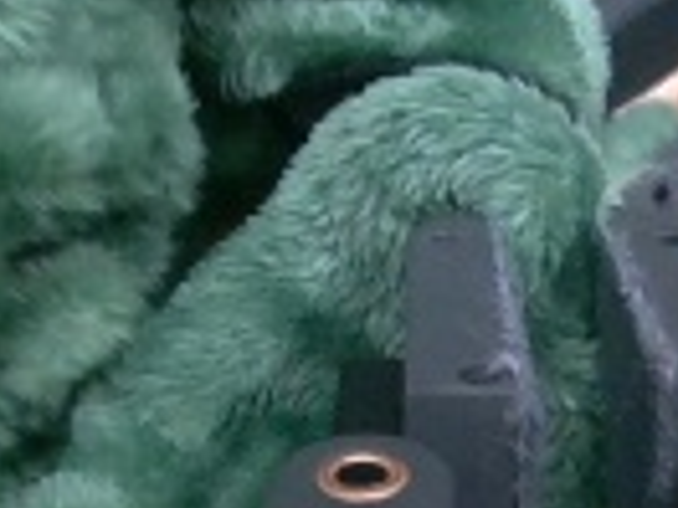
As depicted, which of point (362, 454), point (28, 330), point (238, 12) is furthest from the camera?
point (238, 12)

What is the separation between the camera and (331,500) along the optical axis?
70 millimetres

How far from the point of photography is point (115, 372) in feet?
0.362

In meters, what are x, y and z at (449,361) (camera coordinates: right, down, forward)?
(0.008, 0.008, 0.082)

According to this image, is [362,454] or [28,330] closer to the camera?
[362,454]

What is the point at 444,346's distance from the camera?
0.277 ft

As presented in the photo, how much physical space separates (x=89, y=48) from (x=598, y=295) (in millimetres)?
53

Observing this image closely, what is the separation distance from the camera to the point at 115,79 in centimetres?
10.8

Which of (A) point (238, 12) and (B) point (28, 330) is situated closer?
(B) point (28, 330)

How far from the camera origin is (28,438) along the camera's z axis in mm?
107

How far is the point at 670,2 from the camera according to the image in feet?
0.554

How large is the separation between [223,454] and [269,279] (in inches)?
0.72

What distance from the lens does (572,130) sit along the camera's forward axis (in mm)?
123

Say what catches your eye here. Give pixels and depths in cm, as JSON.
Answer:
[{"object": "green fleece", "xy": [53, 202], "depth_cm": 10.1}]

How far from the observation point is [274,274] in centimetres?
11.1

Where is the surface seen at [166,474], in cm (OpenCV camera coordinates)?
(-1.5, 1.9, 10.0)

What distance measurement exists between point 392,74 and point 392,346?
39 millimetres
